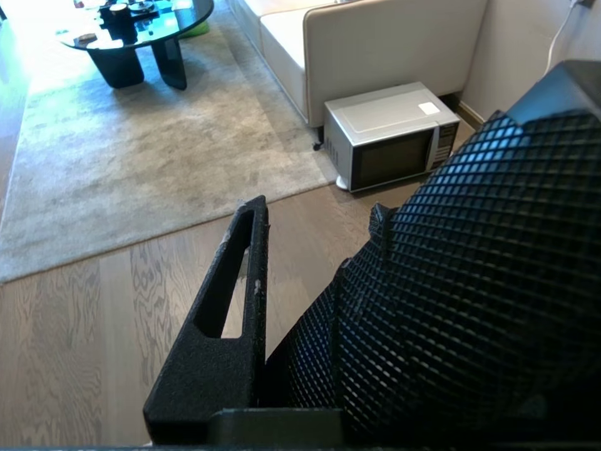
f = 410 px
Depth-wise, how much farther is the spot at column 229, row 182 than the spot at column 151, row 317? 0.45 m.
Tell me how far into the scene the spot at column 29, row 226 sits, measured from the camera. 1.88 m.
Estimate depth: the spot at column 208, row 106. 2.45 m.
the spot at column 210, row 159 further from lens than the spot at column 133, row 95 No.
From the spot at column 29, row 226, how far is the spot at column 133, row 95? 1.16 m.
what is distance of the spot at column 153, row 19 to the camera 2.30 m.
